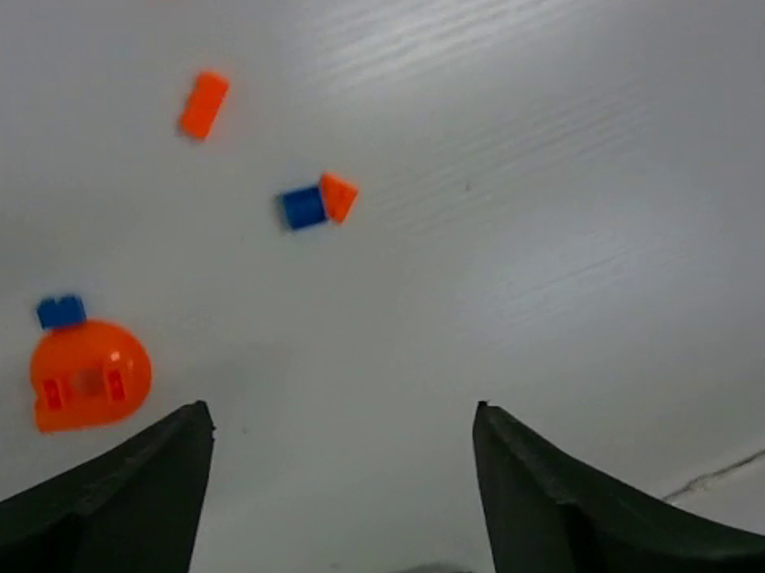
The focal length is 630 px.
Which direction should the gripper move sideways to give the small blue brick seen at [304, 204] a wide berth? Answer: right
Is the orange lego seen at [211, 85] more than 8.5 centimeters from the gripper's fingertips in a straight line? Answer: yes
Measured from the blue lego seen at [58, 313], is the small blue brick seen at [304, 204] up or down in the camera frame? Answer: up
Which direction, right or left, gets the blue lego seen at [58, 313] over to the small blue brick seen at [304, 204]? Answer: right
